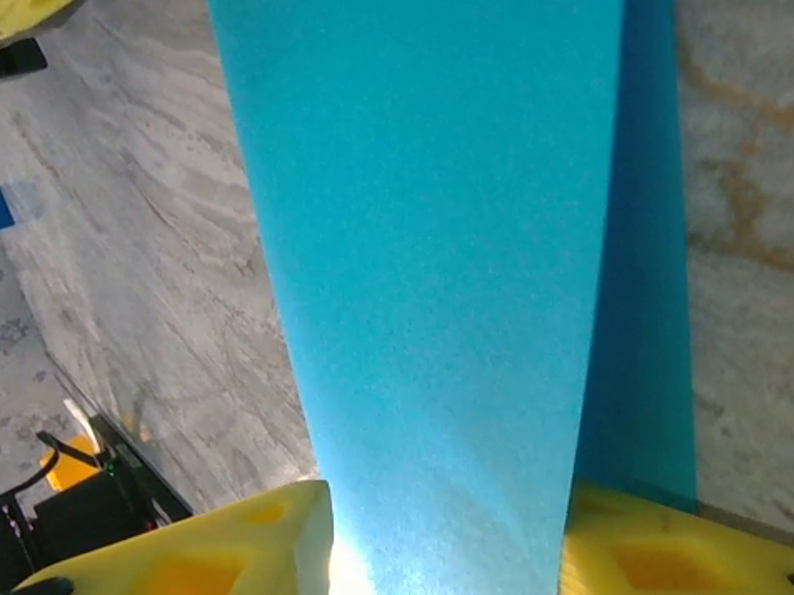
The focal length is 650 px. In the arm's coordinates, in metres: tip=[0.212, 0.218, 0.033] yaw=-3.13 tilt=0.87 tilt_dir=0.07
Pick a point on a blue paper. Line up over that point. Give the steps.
Blue paper: pixel (417, 14)
Going straight down, the gripper lands at: (513, 449)
Offset right in the image ≈ -0.022 m
Offset up in the image ≈ 0.063 m
Image right, in the arm's axes = (cos(yaw), sin(yaw)) = (cos(-3.13), sin(-3.13)) = (-1.000, -0.012)
Image up, in the arm's axes = (-sin(yaw), cos(yaw)) = (0.012, -1.000)
Move = offset right × image right + offset up × image up = -0.022 × (-1.000, -0.012) + 0.063 × (0.012, -1.000) = (0.023, -0.063) m
Goal = tip + move = (0.212, 0.218) + (0.023, -0.063) = (0.235, 0.155) m
Distance to move = √(0.023² + (-0.063)²) = 0.067 m
Already lined up (within 0.02 m)? 0.067 ≥ 0.02, so no
